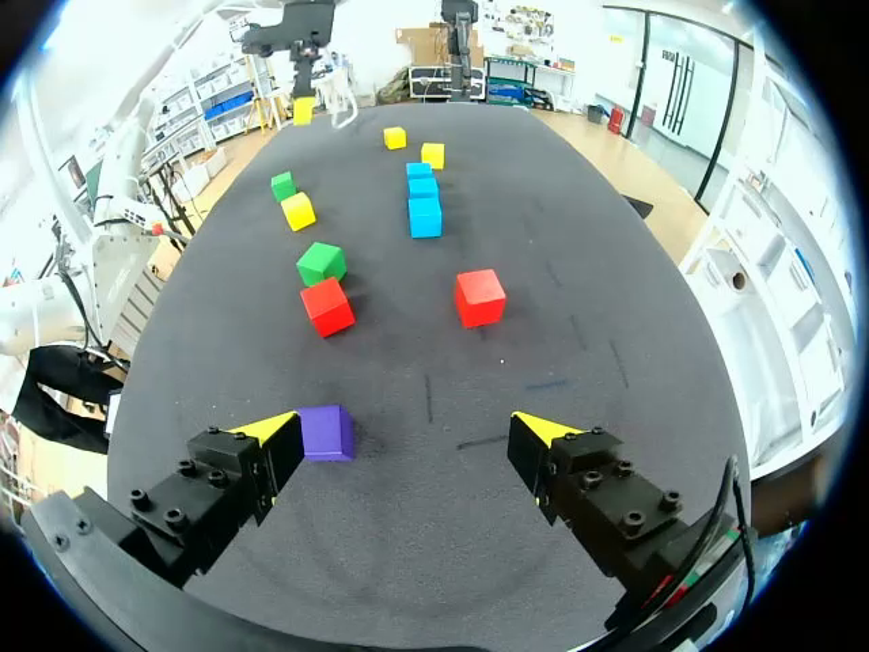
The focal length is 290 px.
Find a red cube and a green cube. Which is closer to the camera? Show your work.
Red cube: pixel (481, 299), depth ≈ 19.9 cm
Green cube: pixel (321, 264), depth ≈ 22.8 cm
Compare the depths: 19.9 < 22.8
Closer to the camera: red cube
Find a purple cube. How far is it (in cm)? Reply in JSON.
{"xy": [327, 424], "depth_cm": 15.1}
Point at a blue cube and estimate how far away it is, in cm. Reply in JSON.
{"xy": [427, 218], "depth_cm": 26.5}
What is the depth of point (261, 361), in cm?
21.0
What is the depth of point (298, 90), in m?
0.228
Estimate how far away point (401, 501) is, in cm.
15.0
